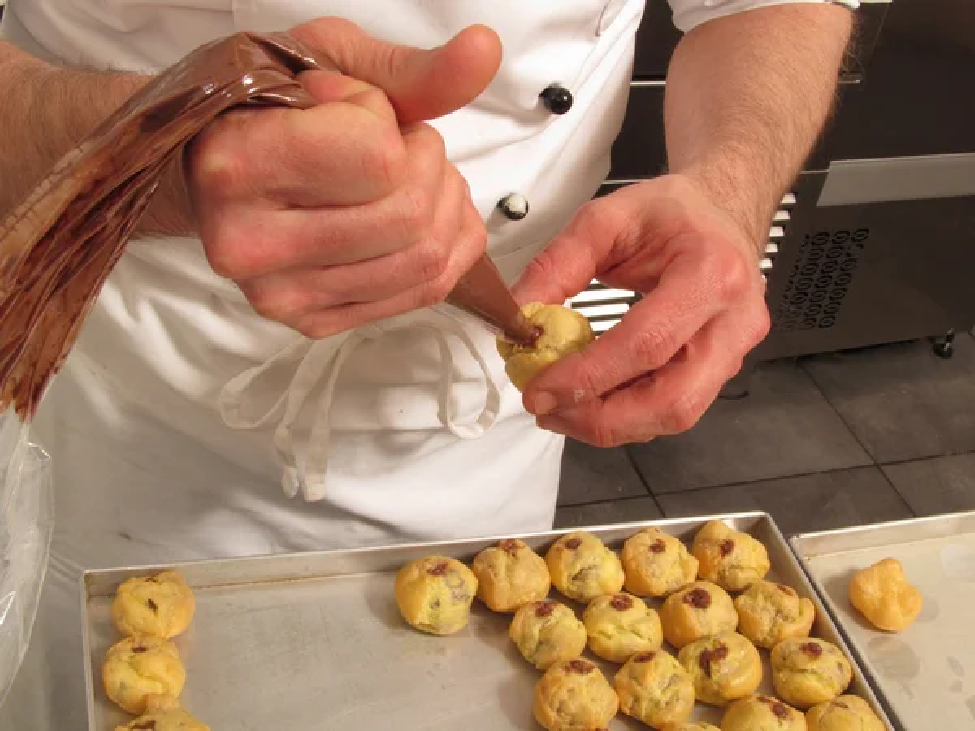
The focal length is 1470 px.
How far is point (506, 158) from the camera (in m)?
0.736
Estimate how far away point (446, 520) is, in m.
0.824
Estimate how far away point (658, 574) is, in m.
0.739
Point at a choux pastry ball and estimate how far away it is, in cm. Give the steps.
Position in the image: (546, 343)
Edges: (506, 371), (580, 314)
Apparent size = √((580 - 506)² + (371 - 314)²) = 93 px
Physical size ≈ 4.2 cm
Depth = focal length × physical size / apparent size = 1470 × 4.2 / 93 = 66.4 cm
